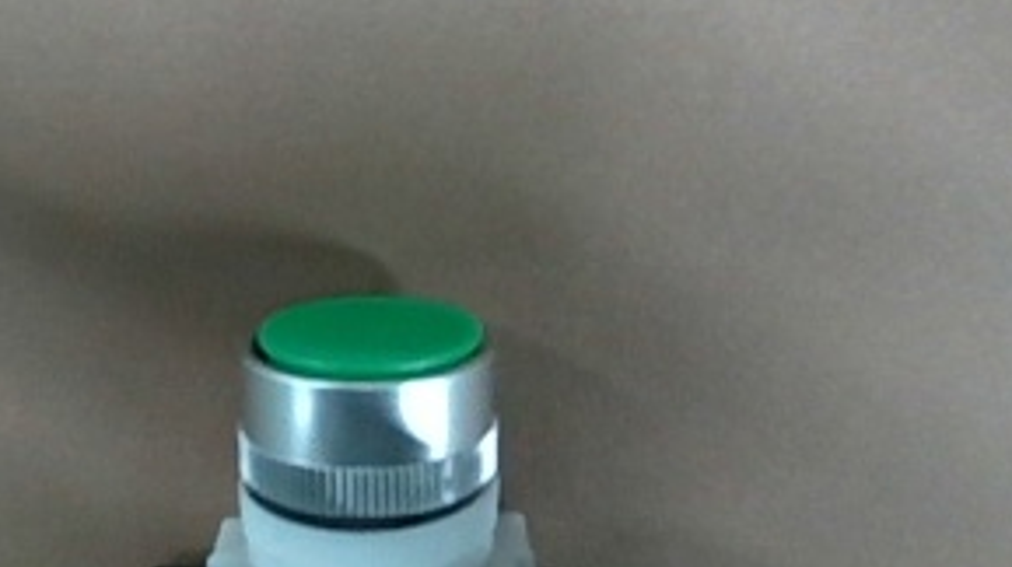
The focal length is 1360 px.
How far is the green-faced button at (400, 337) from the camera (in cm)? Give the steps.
Physical size ≈ 2.3 cm
Opposite edges: (257, 337), (484, 337)
Apparent size = 484 - 257 = 227 px
Distance from the camera = focal length · physical size / apparent size = 1360 · 2.3 / 227 = 13.8 cm
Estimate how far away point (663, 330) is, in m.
0.159
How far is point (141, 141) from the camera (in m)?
0.149
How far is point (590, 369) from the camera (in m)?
0.159
